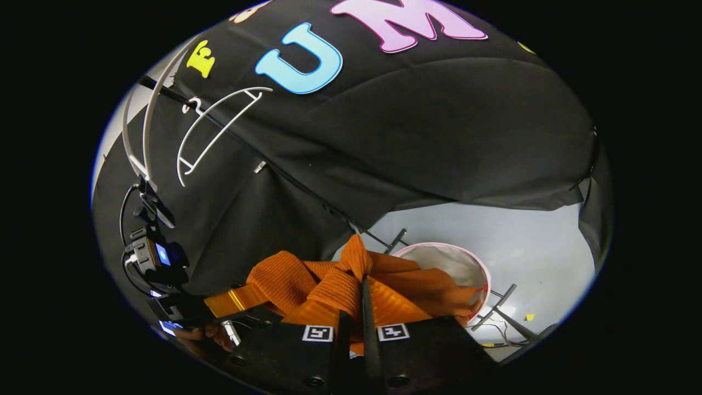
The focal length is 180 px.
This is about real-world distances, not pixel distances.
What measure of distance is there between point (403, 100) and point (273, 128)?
0.594 metres

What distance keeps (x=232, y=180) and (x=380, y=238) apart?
1.031 meters

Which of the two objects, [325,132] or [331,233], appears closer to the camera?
[325,132]

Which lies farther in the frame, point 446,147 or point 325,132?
point 325,132

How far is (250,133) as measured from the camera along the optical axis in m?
0.702

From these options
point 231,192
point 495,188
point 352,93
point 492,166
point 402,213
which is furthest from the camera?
point 402,213

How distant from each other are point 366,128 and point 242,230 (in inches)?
34.27

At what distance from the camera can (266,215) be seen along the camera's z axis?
0.942 meters

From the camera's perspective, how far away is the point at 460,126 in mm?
437

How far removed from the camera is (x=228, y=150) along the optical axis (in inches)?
28.21

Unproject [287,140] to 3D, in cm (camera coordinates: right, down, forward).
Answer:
(-31.3, -34.0, 76.3)

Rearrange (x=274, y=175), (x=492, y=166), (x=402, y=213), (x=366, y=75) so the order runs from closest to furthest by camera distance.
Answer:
(x=366, y=75) < (x=492, y=166) < (x=274, y=175) < (x=402, y=213)

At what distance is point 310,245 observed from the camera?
1241 mm

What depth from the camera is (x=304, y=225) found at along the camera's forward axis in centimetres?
117.5

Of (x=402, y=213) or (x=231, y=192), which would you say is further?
(x=402, y=213)

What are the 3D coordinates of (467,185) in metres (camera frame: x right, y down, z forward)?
(0.542, -0.091, 0.688)

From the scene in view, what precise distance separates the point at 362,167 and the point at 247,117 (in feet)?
2.157

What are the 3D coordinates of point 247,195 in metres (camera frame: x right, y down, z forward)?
(-0.575, -0.042, 0.842)

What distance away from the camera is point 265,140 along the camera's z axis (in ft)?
2.464

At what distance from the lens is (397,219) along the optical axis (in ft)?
3.986

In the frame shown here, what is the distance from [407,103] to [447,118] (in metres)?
0.139

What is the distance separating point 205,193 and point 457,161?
1.171m

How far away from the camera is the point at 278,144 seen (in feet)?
2.547
